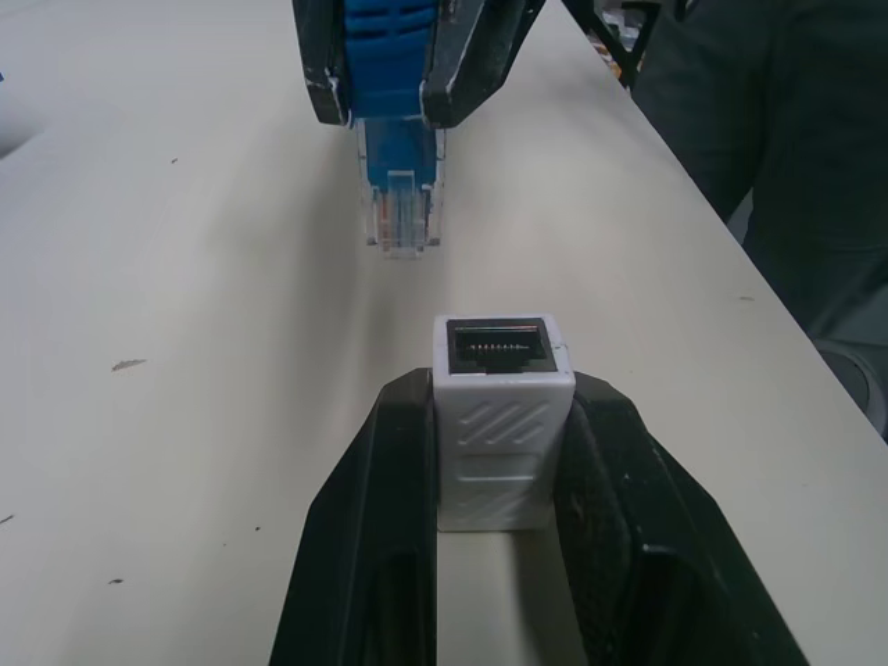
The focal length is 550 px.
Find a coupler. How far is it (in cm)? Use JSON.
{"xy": [501, 415], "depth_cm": 8.0}
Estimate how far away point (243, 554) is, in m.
0.089
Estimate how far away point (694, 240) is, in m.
0.165
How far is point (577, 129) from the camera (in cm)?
22.4
